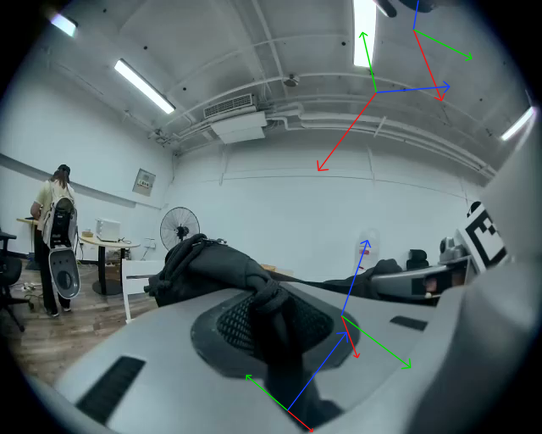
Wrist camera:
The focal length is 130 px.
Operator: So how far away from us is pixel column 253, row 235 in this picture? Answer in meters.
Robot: Roughly 2.02 m.
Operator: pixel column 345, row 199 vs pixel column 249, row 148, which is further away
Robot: Pixel column 249, row 148.
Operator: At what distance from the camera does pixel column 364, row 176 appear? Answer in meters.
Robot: Roughly 1.71 m.
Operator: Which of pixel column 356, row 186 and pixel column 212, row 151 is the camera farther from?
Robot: Pixel column 212, row 151.
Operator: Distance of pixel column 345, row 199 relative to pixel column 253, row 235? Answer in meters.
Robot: Roughly 1.52 m.
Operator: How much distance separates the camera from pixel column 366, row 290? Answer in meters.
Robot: Roughly 0.13 m.
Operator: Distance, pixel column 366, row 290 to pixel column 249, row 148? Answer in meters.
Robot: Roughly 2.75 m.
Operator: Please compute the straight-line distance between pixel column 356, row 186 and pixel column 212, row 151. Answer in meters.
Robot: Roughly 3.04 m.
